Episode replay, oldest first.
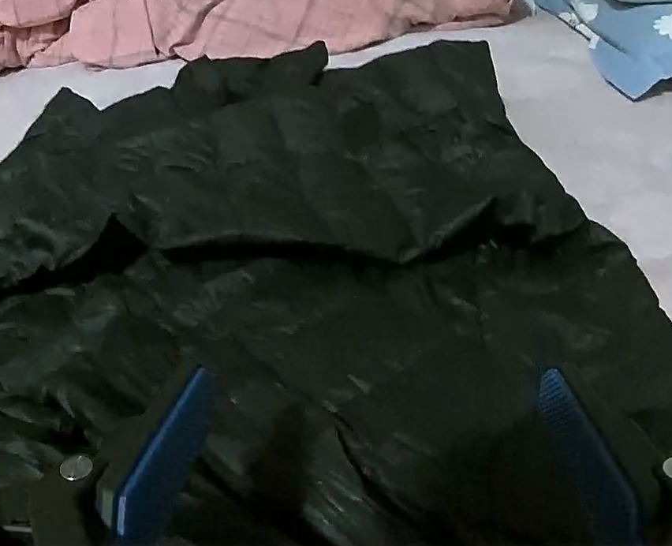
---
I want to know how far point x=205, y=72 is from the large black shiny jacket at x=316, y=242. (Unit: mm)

324 millimetres.

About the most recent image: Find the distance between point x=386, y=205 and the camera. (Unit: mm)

278 millimetres.

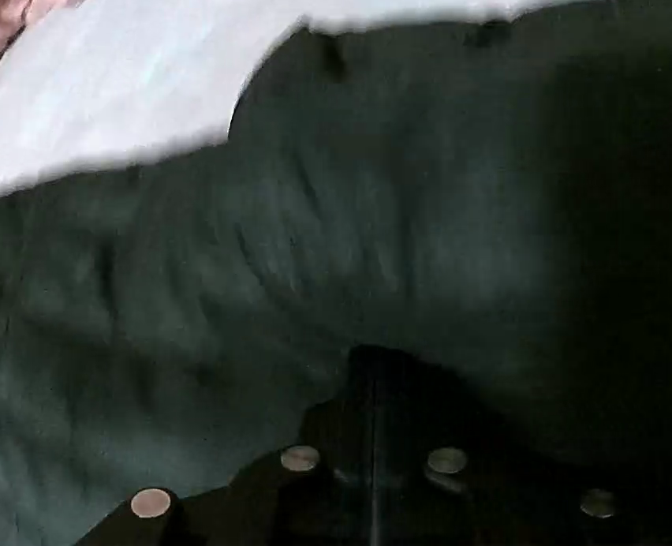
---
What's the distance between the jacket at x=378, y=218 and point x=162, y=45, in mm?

275 millimetres.

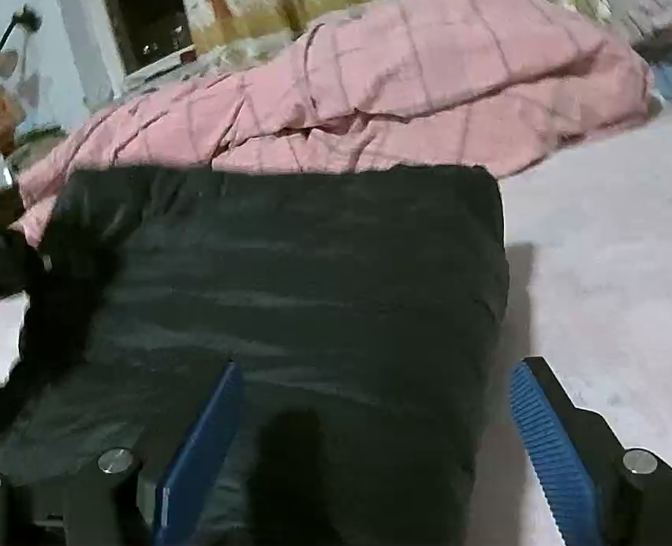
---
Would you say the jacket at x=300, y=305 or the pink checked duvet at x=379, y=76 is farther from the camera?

The pink checked duvet.

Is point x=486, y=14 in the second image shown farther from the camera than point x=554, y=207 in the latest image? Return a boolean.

False

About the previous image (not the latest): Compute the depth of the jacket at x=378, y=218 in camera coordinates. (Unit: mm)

128 millimetres.

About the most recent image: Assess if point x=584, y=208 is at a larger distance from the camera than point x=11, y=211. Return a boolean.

False

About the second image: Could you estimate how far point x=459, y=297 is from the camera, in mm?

114 millimetres.

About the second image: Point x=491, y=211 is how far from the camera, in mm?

112 millimetres.

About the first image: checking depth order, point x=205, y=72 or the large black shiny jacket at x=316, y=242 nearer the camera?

The large black shiny jacket at x=316, y=242.

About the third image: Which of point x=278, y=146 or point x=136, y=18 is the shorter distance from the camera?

Point x=278, y=146.

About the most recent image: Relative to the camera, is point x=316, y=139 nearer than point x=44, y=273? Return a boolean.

False

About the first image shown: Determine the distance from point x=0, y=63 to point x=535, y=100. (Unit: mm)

1017 millimetres.

